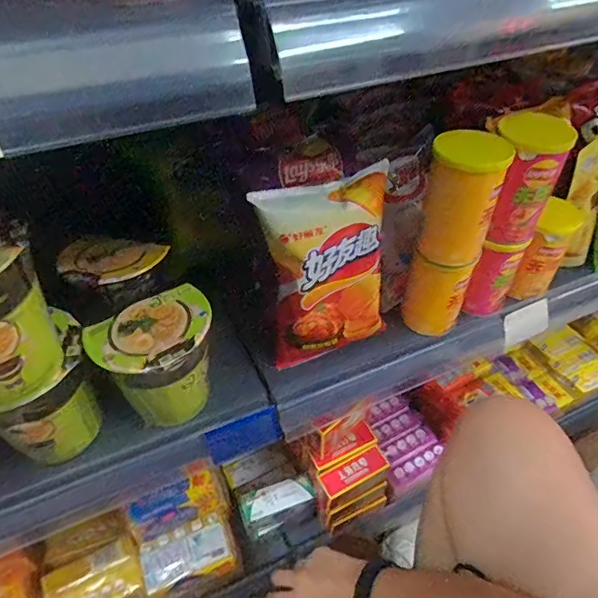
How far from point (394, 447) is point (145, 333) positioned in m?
0.492

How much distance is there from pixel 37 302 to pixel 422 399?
2.070ft

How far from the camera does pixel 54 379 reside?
14.22 inches

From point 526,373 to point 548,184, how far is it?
20.08 inches

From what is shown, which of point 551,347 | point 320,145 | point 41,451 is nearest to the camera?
point 41,451

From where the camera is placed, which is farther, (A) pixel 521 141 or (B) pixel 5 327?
(A) pixel 521 141

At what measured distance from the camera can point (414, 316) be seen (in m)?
0.547

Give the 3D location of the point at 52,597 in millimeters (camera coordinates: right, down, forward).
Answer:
(-290, 351, 548)

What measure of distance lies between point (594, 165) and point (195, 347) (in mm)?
510

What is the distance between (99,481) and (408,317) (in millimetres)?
372

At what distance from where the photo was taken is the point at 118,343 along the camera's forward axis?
393 mm

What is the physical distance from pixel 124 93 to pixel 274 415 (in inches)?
13.54

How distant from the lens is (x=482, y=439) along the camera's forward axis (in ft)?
1.612

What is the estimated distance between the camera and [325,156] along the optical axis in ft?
1.576

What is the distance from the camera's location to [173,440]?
46.5 centimetres

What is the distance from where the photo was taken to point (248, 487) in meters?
0.714

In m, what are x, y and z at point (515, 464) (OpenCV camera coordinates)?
(0.222, 0.170, 0.478)

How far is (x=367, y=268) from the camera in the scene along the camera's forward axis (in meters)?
0.470

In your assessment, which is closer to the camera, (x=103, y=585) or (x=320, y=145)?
(x=320, y=145)

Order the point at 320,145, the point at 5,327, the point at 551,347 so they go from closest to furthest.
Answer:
the point at 5,327
the point at 320,145
the point at 551,347

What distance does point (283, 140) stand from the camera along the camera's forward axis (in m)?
0.463

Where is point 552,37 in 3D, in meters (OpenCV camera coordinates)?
(0.286, -0.296, 0.527)

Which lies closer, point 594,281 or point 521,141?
point 521,141
